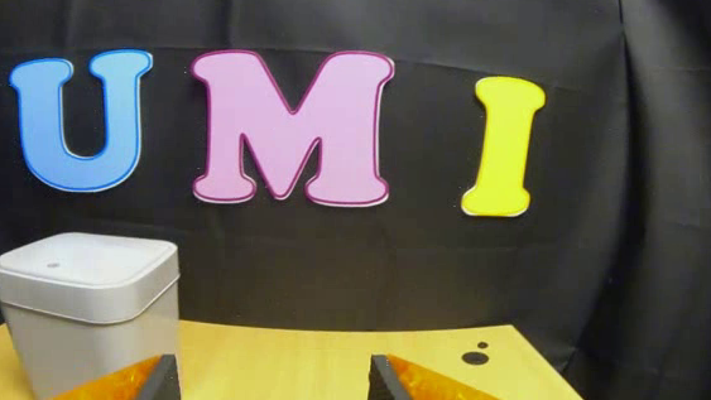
dist point (x=522, y=11) to the bin at pixel (x=87, y=311)? Give it in m. Tell me briefly.
Answer: Close to 0.93 m.
How far back from the lens is point (x=313, y=361)? Give it in m. Answer in a sentence.
Answer: It's about 0.67 m away.
how much deeper in the frame is point (x=241, y=18) than the bin at pixel (x=87, y=311)
Give it in m. Tell me briefly.
Answer: Looks like 0.31 m.
Are the camera and point (x=522, y=11) less than 1 m apart? Answer yes or no.
Answer: yes
